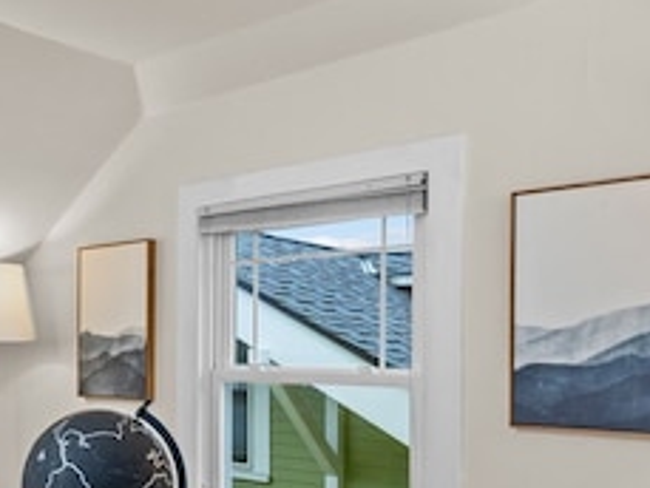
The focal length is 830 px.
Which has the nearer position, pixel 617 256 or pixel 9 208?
pixel 617 256

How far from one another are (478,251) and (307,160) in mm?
648

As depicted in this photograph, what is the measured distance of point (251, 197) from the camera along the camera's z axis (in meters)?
2.89

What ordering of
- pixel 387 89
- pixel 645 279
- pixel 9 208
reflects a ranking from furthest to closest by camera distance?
pixel 9 208, pixel 387 89, pixel 645 279

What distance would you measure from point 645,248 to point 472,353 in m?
0.50

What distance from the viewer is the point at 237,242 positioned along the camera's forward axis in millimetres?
3031

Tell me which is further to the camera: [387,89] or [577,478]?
[387,89]

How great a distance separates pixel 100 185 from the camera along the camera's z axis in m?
3.32

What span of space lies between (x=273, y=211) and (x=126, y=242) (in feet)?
2.20

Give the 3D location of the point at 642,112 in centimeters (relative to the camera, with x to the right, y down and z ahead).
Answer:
(73, -30, 228)

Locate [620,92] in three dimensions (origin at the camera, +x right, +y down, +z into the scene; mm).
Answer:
(684, -353, 2315)

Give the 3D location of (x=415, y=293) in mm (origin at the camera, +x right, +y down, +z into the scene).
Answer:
(249, 161, 2628)

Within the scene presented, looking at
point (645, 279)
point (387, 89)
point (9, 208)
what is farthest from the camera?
point (9, 208)

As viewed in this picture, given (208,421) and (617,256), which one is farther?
(208,421)

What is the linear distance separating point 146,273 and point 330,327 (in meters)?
0.75

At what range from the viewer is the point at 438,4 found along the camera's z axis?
8.26 ft

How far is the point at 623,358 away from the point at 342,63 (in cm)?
122

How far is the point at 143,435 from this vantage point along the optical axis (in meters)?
1.05

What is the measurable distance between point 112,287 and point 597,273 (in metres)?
1.76

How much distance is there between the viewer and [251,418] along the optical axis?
302 centimetres

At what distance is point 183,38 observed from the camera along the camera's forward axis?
284 cm

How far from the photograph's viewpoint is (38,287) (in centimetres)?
350

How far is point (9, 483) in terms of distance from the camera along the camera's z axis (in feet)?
11.6
